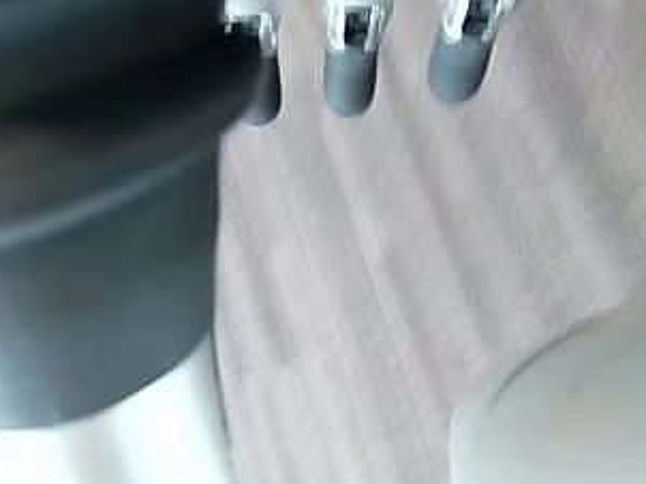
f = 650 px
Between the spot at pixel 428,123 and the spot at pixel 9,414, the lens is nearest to the spot at pixel 9,414.
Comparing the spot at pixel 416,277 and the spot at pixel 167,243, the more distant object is the spot at pixel 416,277.
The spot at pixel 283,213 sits 70.5 centimetres from the camera.
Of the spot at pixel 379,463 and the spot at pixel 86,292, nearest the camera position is the spot at pixel 86,292.
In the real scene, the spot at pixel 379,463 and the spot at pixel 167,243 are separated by 62.8 centimetres, point to point.
